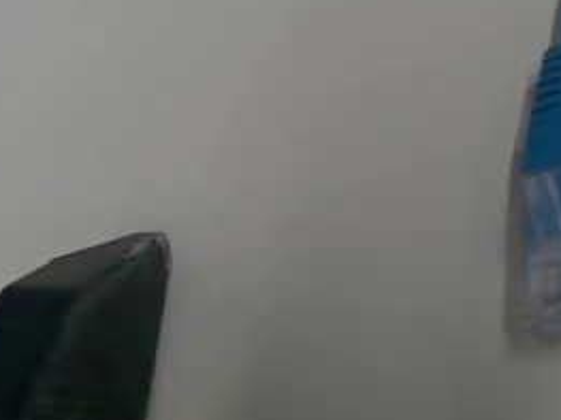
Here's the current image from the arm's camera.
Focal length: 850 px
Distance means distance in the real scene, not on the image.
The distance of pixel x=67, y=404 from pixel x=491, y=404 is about 46 mm.
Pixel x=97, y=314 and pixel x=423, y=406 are 38 mm apart.
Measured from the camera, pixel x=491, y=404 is 92 mm away.
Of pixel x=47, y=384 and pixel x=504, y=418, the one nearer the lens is pixel x=47, y=384.
